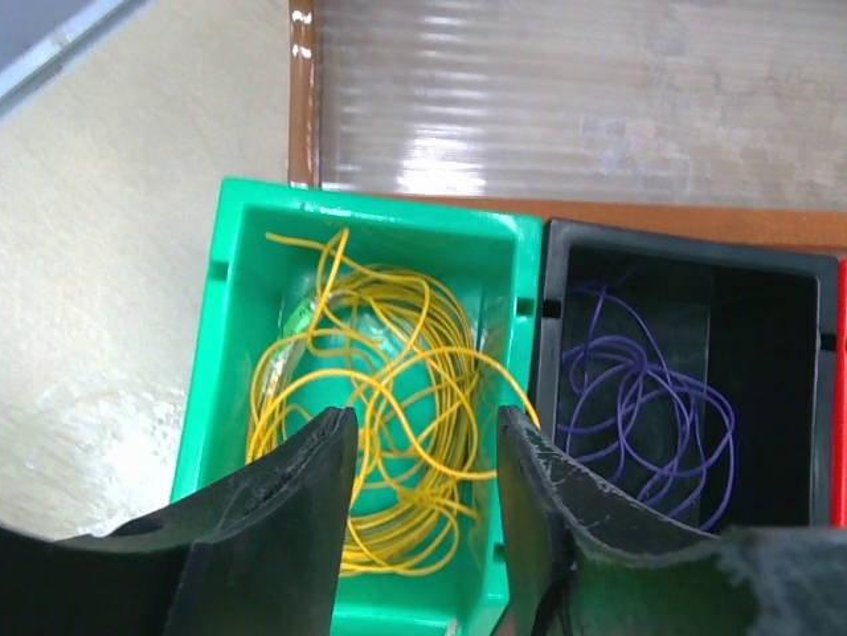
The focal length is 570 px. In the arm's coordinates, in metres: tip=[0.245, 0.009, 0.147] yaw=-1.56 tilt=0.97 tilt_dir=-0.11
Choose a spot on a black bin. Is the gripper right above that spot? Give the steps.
Black bin: pixel (732, 304)
Going straight down, the gripper lands at: (392, 408)
Error right in the image ~ 0.163 m
Error up in the image ~ 0.051 m
Image right, in the arm's axes = (cos(yaw), sin(yaw)) = (cos(-1.56), sin(-1.56)) = (0.011, -1.000)
Image up, in the arm's axes = (-sin(yaw), cos(yaw)) = (1.000, 0.011)
Move = error right * image right + error up * image up = 0.163 * (0.011, -1.000) + 0.051 * (1.000, 0.011) = (0.053, -0.162) m
New position = tip + move = (0.245, 0.009) + (0.053, -0.162) = (0.298, -0.153) m
Length of the move = sqrt(0.053**2 + (-0.162)**2) = 0.170 m
Lined up (within 0.02 m)? 0.170 >= 0.02, so no
